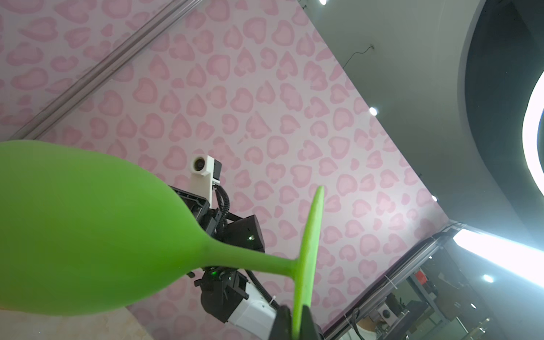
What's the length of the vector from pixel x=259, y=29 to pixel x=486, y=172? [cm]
About 244.0 cm.
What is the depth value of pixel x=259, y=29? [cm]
About 76.5 cm.
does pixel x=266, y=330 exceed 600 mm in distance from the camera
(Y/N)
N.
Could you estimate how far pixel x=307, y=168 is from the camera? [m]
About 0.790 m.
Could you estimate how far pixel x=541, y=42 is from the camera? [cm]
About 154.0 cm.
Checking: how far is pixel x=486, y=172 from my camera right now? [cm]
About 208.7 cm.
